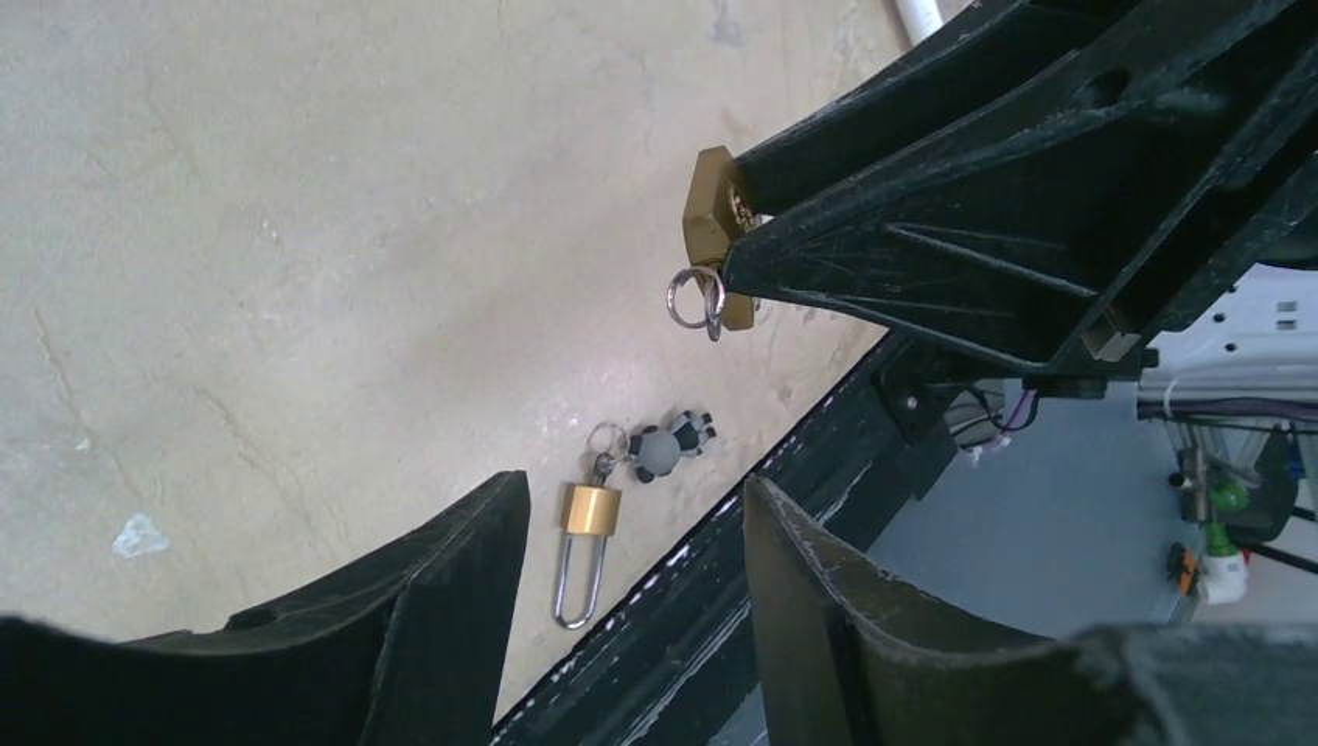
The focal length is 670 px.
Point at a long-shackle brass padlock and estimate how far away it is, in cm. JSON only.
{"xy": [592, 501], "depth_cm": 36.5}
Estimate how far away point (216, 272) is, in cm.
28.0
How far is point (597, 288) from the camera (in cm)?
38.0
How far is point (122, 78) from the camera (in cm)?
26.3
